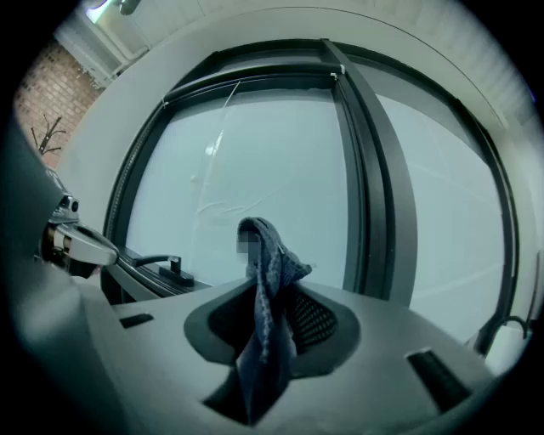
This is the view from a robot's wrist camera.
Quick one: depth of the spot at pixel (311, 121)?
Roughly 33.9 cm
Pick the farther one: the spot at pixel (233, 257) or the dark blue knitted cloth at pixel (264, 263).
The spot at pixel (233, 257)
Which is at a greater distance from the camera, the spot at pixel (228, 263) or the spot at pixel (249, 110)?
The spot at pixel (249, 110)
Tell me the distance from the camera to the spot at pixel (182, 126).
Roughly 43.0 cm
